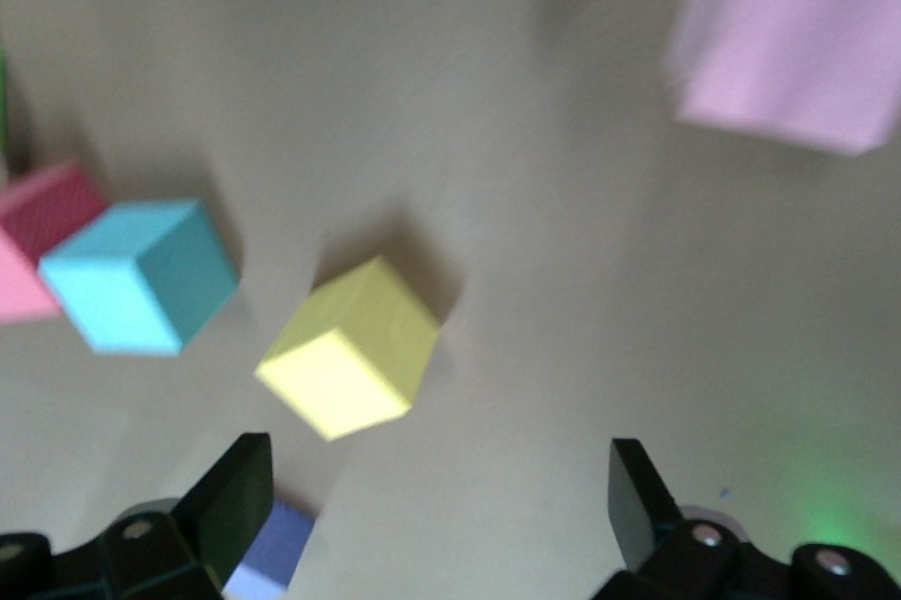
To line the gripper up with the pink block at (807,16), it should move 4.0 inches to the right and 5.0 inches up.
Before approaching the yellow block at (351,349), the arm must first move 2.0 inches to the left and 0.2 inches up.
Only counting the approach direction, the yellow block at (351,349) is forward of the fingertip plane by 4.3 inches.
